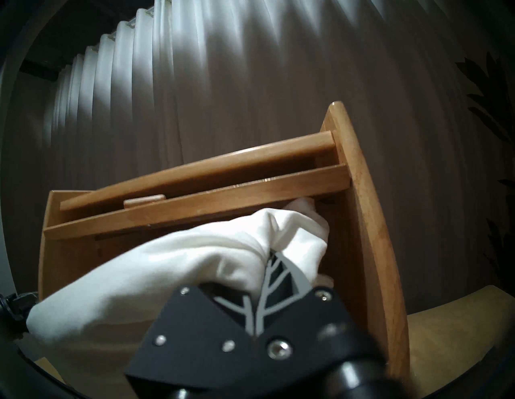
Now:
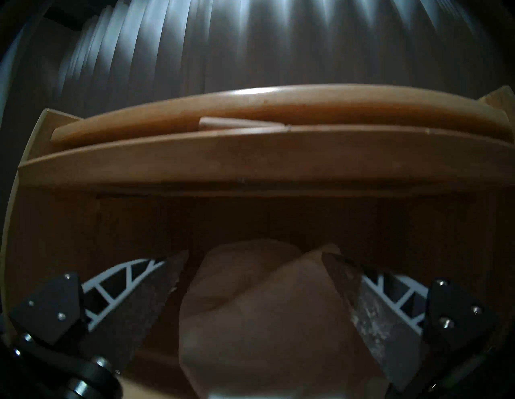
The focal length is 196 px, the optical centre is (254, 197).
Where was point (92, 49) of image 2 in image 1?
[71, 98]
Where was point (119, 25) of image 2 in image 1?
[92, 73]
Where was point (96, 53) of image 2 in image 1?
[76, 102]
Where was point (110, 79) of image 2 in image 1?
[94, 126]
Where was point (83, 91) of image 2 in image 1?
[71, 140]
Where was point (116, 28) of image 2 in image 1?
[90, 76]
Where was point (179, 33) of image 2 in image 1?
[148, 77]
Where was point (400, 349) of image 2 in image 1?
on the gripper
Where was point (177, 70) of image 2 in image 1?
[151, 111]
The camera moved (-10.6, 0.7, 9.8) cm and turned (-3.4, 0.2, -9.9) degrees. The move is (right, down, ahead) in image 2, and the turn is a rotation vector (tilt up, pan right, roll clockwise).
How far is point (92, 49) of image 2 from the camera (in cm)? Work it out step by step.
Same point in image 1: (71, 98)
Lens distortion: too large to triangulate
Depth by eye ~ 130.9 cm
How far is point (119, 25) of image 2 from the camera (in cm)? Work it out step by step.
Same point in image 1: (92, 73)
Lens distortion: too large to triangulate
Depth by eye ~ 122.5 cm
